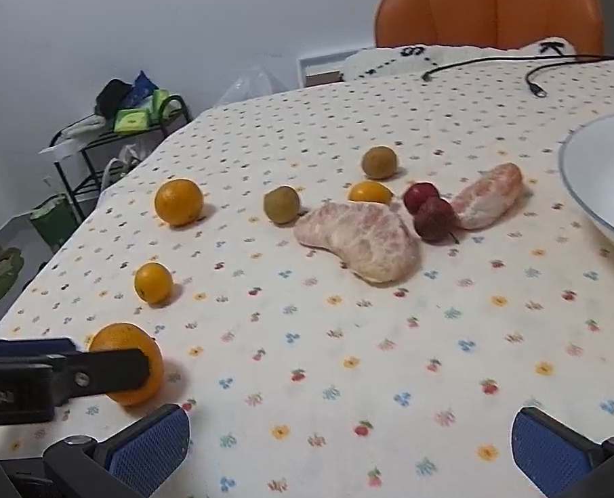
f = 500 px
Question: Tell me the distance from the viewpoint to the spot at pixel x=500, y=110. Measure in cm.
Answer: 44.9 cm

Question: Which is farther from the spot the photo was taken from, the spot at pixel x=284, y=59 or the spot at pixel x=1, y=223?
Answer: the spot at pixel x=1, y=223

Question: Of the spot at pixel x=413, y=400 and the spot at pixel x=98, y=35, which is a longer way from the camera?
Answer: the spot at pixel x=98, y=35

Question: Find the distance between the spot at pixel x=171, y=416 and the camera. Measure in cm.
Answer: 11.9 cm

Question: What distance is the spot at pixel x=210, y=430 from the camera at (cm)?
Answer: 22.2 cm

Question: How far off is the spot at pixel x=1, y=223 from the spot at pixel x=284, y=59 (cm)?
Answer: 188.4 cm

